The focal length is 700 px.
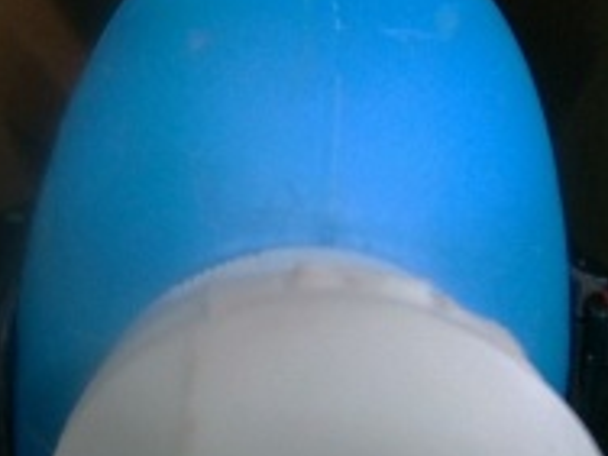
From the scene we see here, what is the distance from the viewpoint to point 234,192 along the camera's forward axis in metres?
0.064

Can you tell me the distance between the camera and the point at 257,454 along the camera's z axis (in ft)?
0.157

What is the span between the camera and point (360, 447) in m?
0.049

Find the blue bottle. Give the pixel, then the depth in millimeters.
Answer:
[312, 153], 65 millimeters

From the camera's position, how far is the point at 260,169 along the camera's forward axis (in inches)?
2.53

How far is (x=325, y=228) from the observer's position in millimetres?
64

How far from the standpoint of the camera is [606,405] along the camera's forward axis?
0.257 ft

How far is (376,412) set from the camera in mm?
51
